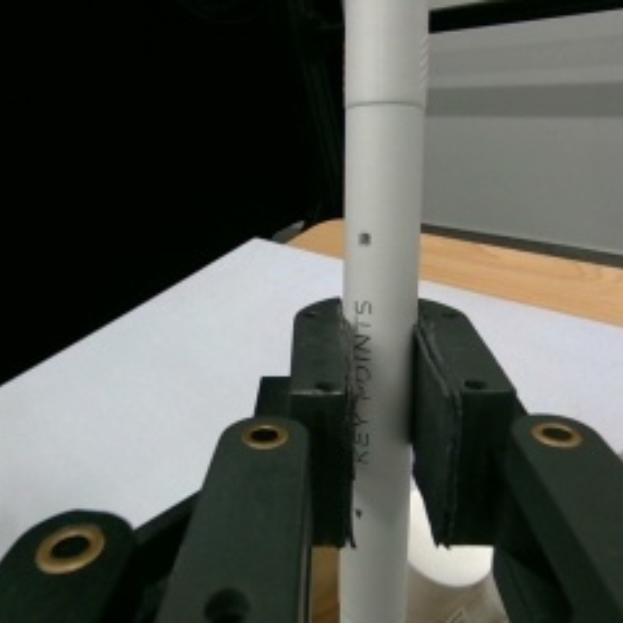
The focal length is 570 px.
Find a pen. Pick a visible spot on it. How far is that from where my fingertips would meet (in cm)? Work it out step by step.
Where the fingertips would meet: at (370, 344), depth ≈ 11.2 cm
Pen: at (382, 245), depth ≈ 8.9 cm
Ahead = object depth - fingertip depth = 8.9 - 11.2 = -2.3 cm
Right of the fingertips ≈ 0.0 cm
Down from the fingertips ≈ -1.7 cm
Total distance = √(ahead² + right² + down²) = √((-2.3)² + 0.0² + (-1.7)²) = 2.9 cm
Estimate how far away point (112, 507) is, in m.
0.294
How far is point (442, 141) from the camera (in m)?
1.508
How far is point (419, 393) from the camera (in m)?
0.090
